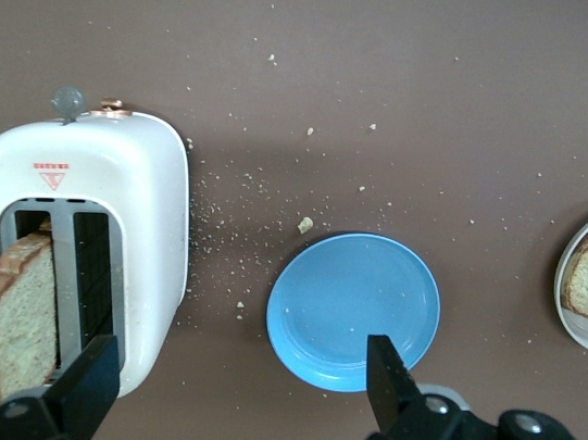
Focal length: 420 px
[INFO] tip-to-toaster offset: 0.11m left, 0.06m up, 0.13m forward
[INFO] the blue plate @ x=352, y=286 distance along gripper axis: 0.32m
[INFO] end effector lateral offset to the blue plate: 0.10m right
